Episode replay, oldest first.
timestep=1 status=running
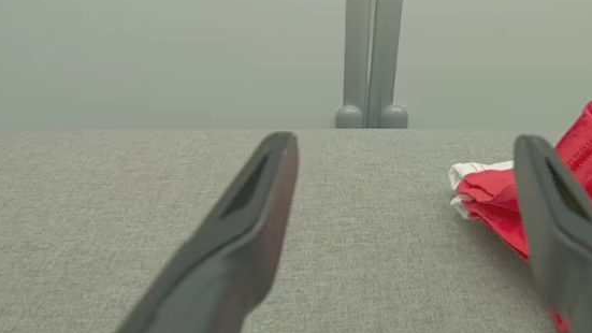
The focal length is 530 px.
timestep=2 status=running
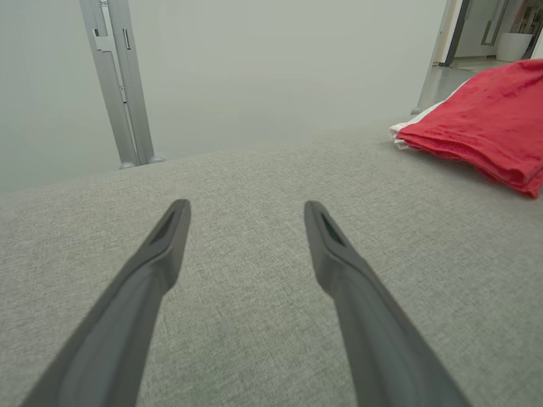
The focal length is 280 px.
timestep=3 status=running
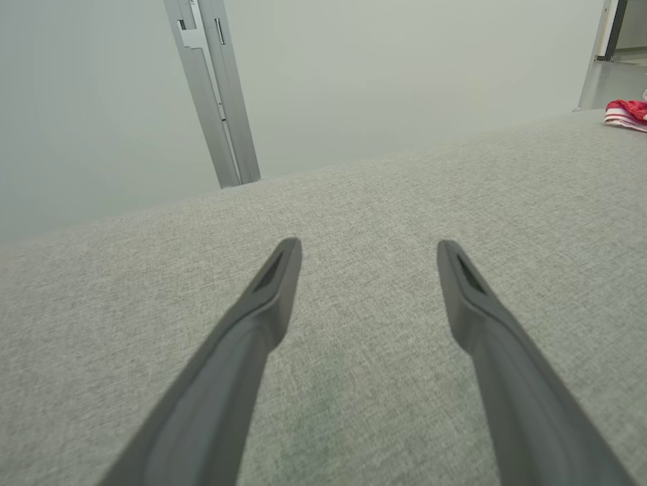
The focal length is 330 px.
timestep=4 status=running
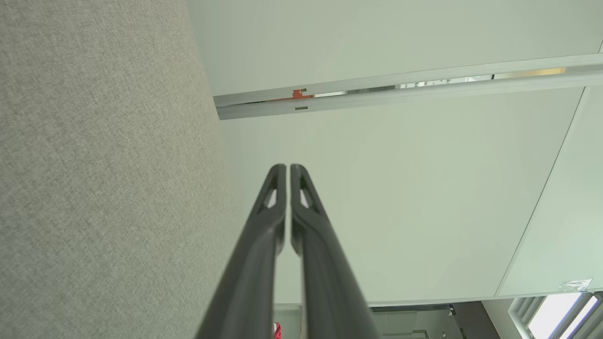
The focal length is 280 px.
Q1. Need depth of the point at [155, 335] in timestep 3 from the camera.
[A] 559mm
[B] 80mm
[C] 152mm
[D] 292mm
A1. [C] 152mm

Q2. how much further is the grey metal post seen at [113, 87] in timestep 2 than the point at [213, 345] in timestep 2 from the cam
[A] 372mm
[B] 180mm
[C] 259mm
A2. [A] 372mm

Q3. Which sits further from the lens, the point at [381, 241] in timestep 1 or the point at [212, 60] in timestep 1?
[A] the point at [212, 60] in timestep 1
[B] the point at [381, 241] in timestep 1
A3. [A] the point at [212, 60] in timestep 1

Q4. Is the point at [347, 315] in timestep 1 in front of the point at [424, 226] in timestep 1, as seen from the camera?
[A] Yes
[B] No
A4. [A] Yes

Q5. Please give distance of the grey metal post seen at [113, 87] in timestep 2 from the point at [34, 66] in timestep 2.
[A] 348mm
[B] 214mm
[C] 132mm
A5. [C] 132mm

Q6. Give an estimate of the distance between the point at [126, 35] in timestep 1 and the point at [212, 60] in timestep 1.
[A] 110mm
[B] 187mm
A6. [A] 110mm

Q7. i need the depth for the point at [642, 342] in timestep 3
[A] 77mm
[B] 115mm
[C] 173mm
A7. [B] 115mm

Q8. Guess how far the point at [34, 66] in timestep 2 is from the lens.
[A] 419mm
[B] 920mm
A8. [A] 419mm

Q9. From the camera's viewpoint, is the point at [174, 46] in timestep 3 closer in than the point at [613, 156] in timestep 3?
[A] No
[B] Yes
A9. [A] No

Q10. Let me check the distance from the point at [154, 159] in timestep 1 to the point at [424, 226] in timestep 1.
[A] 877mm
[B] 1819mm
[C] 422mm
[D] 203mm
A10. [D] 203mm

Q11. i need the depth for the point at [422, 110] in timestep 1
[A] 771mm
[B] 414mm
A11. [A] 771mm

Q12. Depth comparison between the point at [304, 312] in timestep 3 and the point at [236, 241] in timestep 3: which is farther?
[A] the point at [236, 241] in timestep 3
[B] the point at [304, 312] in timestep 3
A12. [A] the point at [236, 241] in timestep 3

